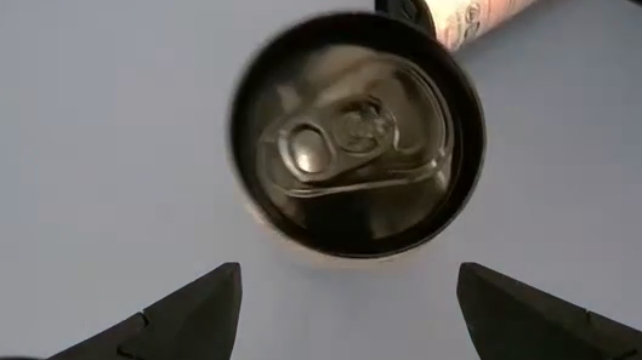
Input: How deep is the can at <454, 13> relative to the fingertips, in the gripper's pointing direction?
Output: Around 13.3 cm
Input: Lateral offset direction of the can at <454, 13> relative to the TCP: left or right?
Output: Right
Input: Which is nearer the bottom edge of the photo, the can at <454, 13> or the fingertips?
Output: The fingertips
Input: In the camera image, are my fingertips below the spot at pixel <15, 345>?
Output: No
